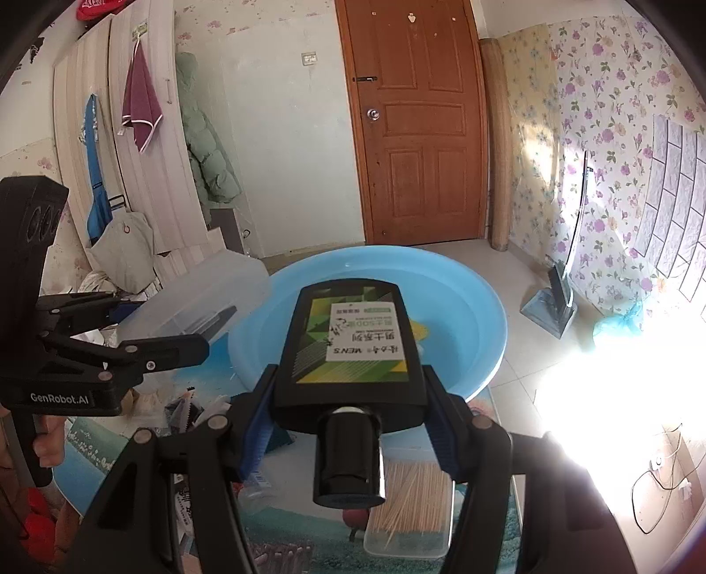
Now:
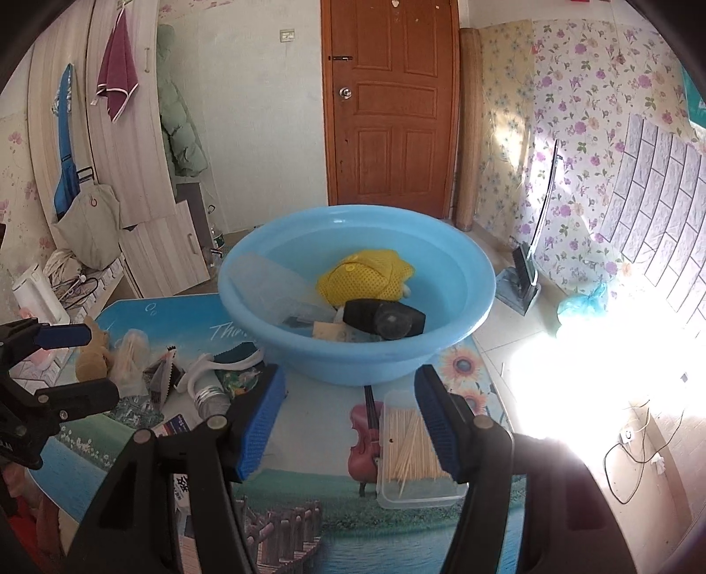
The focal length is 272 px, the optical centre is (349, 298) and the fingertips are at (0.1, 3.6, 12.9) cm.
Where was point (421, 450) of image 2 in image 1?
[414, 503]
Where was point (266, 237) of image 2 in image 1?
[281, 282]
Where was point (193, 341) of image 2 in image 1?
[213, 379]
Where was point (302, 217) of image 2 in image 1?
[315, 262]
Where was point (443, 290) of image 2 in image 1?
[458, 337]
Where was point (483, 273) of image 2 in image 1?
[493, 319]
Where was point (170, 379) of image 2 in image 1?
[188, 417]
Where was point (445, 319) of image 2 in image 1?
[457, 373]
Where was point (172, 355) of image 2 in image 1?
[190, 395]
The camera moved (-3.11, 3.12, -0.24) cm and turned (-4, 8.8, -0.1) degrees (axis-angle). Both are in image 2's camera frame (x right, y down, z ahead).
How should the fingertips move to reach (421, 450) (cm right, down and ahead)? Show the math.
In image 1: (414, 503)
Lens distortion: too large to triangulate
Depth: about 17.8 cm
Right of the camera: about 5.5 cm
Down from the camera: about 11.6 cm
From the fingertips = (right, down, depth) - fingertips = (5.5, 11.6, 17.8) - (0.1, 3.6, 12.9) = (5.4, 8.0, 4.9) cm
Between the fingers? no
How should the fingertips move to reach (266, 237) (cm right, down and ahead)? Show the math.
In image 1: (281, 282)
Lens distortion: too large to triangulate
Depth: about 29.4 cm
Right of the camera: about -9.5 cm
Down from the camera: about -6.9 cm
From the fingertips = (right, down, depth) - fingertips = (-9.5, -6.9, 29.4) - (0.1, 3.6, 12.9) = (-9.6, -10.5, 16.5) cm
Between the fingers? no
